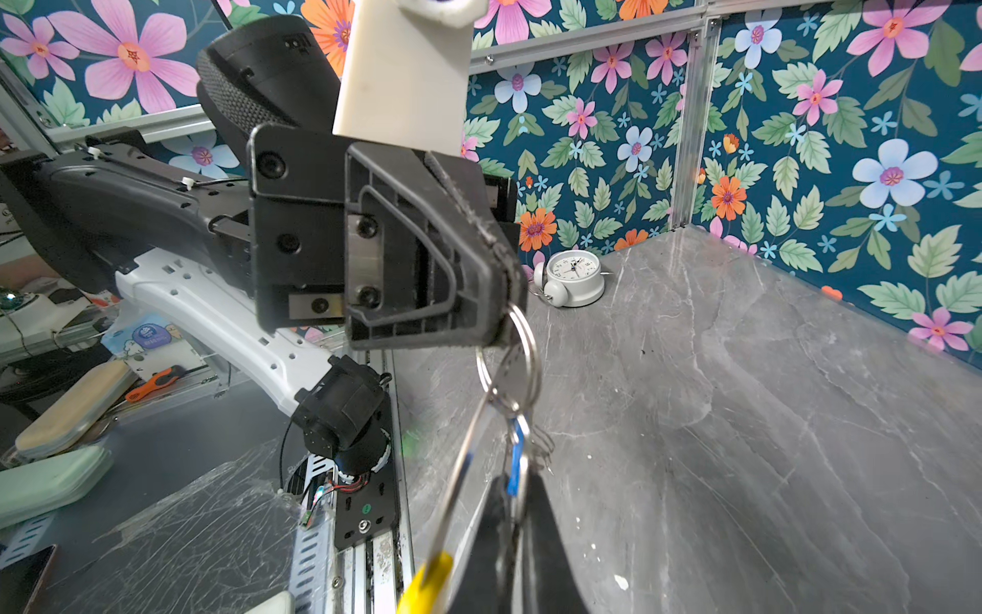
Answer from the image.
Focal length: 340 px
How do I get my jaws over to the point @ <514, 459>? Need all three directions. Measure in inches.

right: 0.0 inches / up: 0.7 inches / back: 0.2 inches

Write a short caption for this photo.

A robot arm's gripper holds metal rings above a grey marbled surface, with floral-patterned walls behind.

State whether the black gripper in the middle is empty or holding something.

The gripper is holding something, with metal rings hanging from its tip.

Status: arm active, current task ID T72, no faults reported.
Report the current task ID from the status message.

T72

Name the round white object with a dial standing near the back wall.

A small analog clock or dial timer

